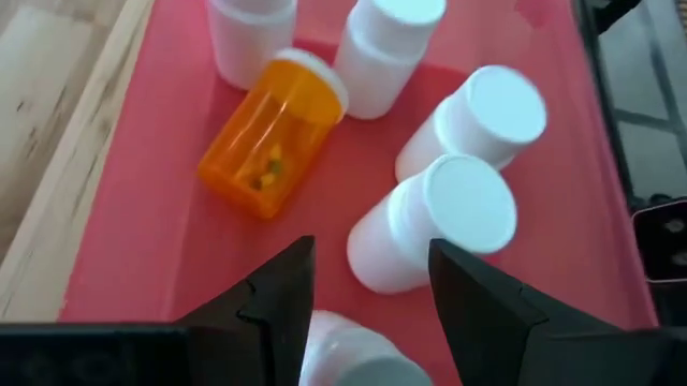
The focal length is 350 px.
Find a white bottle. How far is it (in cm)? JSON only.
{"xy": [390, 25], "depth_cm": 14.0}
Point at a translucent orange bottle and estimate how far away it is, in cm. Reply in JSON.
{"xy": [259, 157], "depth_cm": 14.7}
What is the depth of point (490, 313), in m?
0.071
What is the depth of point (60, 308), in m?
0.139
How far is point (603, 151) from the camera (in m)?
0.148
